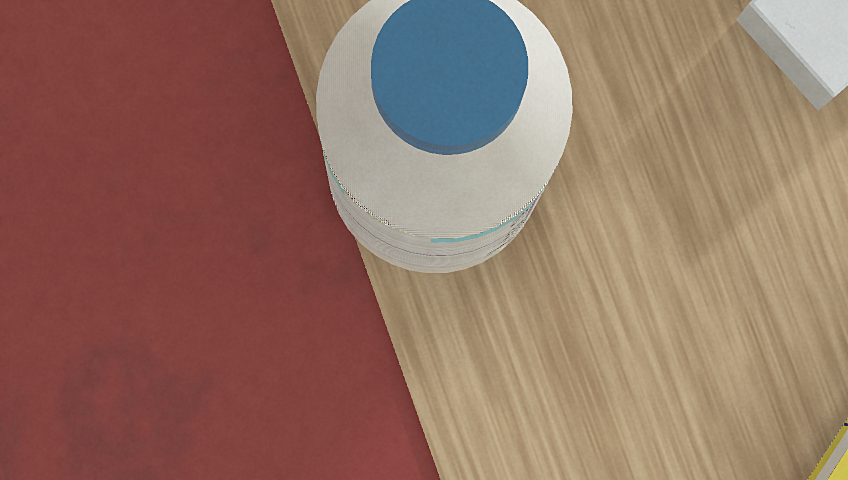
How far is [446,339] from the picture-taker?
0.579 meters

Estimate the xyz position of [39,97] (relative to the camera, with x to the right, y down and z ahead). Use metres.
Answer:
(-0.097, -0.036, 0.586)

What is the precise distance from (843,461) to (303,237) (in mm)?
143

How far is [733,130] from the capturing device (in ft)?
1.921

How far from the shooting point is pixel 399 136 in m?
0.452

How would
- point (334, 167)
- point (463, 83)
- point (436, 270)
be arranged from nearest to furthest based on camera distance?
1. point (463, 83)
2. point (334, 167)
3. point (436, 270)

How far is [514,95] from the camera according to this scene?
44.2 centimetres

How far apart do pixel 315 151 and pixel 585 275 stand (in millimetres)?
74

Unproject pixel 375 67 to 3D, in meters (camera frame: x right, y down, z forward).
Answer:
(-0.009, -0.033, 0.442)

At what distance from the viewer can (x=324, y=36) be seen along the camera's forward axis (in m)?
0.586

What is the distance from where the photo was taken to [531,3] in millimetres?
588

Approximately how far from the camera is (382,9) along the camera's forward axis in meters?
0.477

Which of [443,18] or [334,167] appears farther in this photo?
[334,167]

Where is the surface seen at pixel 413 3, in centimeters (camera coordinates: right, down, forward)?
(-0.2, -4.5, 44.3)

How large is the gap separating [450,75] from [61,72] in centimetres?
17.4

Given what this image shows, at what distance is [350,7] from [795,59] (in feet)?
0.366

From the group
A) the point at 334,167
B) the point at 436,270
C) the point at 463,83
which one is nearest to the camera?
the point at 463,83

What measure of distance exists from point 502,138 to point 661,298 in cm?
13.2

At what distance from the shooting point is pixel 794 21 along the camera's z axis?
0.566 meters

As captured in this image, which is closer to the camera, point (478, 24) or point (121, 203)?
point (478, 24)

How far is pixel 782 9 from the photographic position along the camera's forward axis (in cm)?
56.6

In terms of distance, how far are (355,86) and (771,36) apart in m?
0.145
